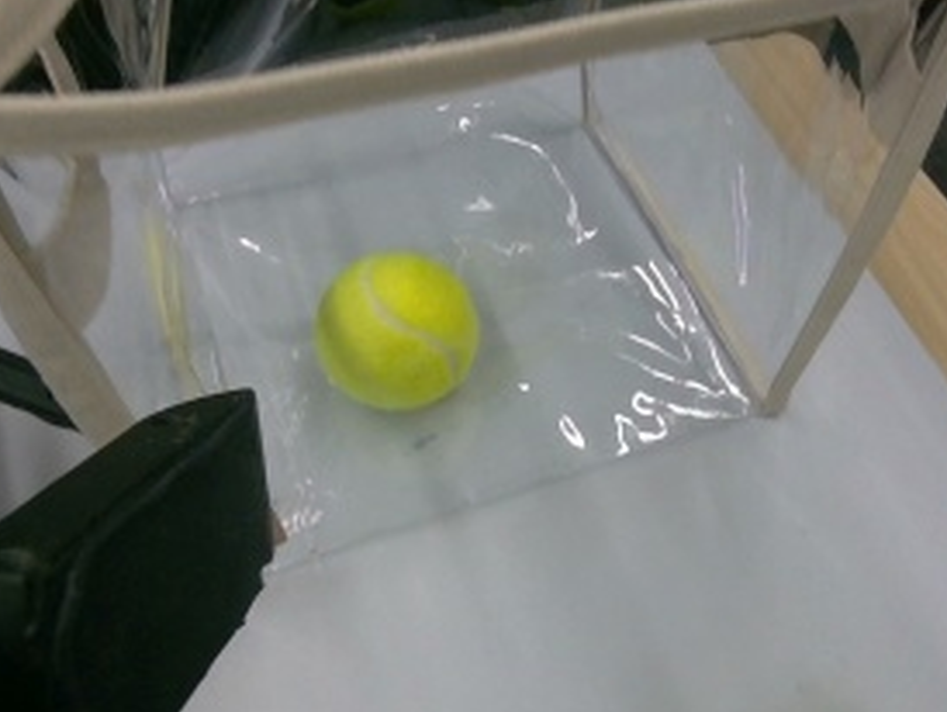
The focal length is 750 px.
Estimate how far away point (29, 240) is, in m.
0.14
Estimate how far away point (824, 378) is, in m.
0.36
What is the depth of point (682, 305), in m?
0.38
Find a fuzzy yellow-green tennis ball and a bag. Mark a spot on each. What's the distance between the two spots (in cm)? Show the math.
Fuzzy yellow-green tennis ball: at (395, 330), depth ≈ 28.4 cm
Bag: at (630, 129), depth ≈ 43.4 cm
Offset across the image ≈ 16.1 cm
Depth offset = 43.4 − 28.4 = 15.0 cm
Distance = √(offset across the image² + depth offset²) = √(16.1² + 15.0²) = 22.0 cm
